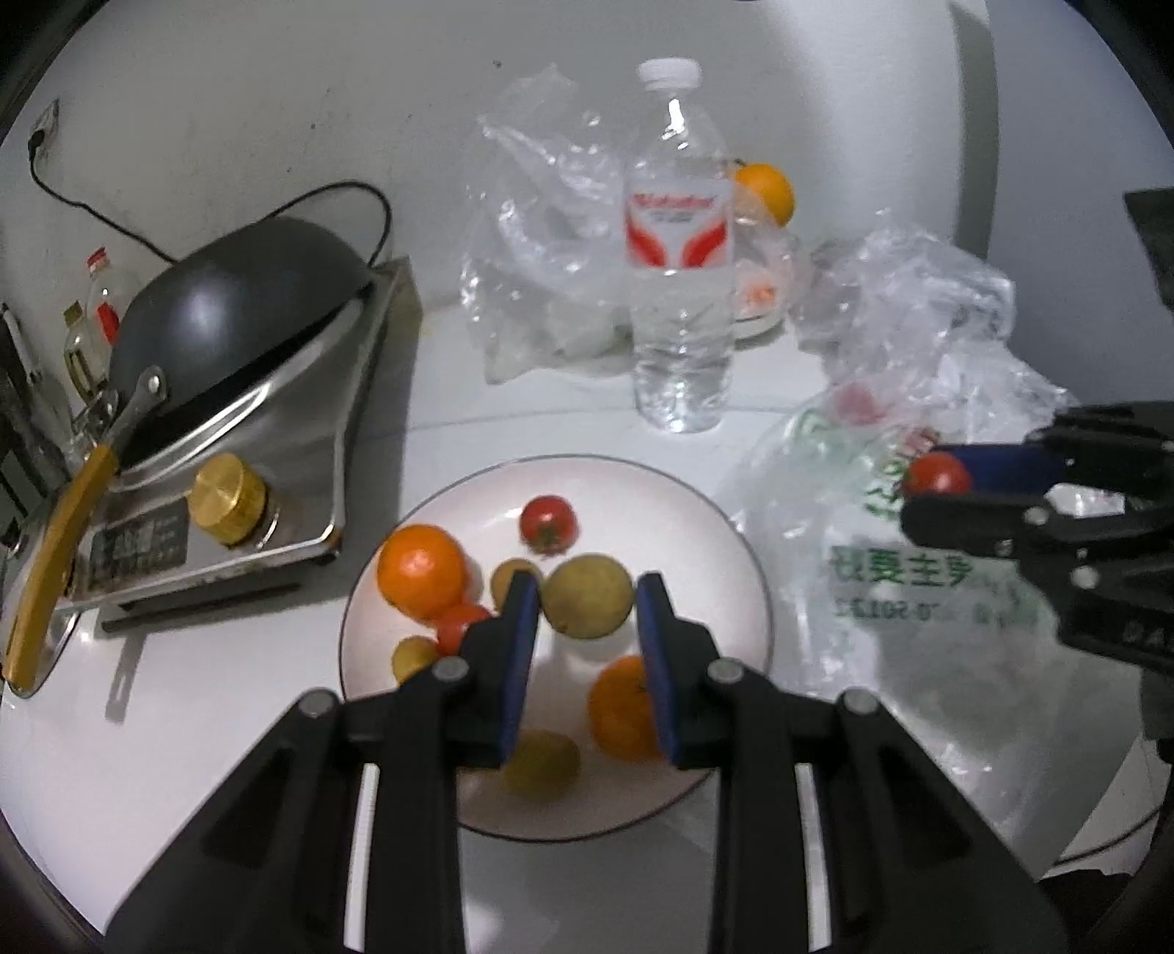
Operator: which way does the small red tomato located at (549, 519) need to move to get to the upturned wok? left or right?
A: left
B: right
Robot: A
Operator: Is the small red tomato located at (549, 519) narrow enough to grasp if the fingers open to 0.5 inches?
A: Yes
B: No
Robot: B
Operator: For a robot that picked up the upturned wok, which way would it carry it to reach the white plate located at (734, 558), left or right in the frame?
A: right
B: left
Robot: A
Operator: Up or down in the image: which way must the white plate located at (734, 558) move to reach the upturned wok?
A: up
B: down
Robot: A
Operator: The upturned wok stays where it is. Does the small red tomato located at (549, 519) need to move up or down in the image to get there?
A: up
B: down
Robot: A
